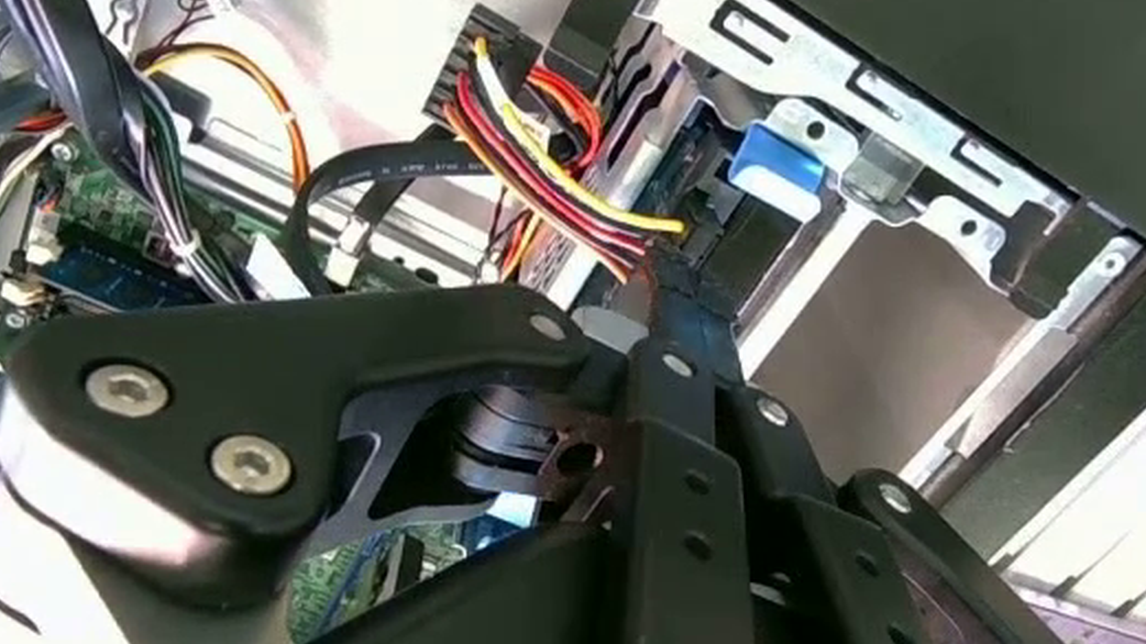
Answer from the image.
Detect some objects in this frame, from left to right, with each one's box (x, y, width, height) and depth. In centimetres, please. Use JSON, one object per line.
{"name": "black cable bundle", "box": [282, 138, 206, 157], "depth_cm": 19.0}
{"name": "orange and black wire", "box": [444, 73, 203, 208], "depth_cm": 16.3}
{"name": "orange and black wire", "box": [488, 209, 53, 72], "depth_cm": 25.4}
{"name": "orange and black wire", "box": [528, 66, 75, 110], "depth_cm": 20.5}
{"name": "blue plastic latch", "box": [728, 123, 97, 99], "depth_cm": 14.8}

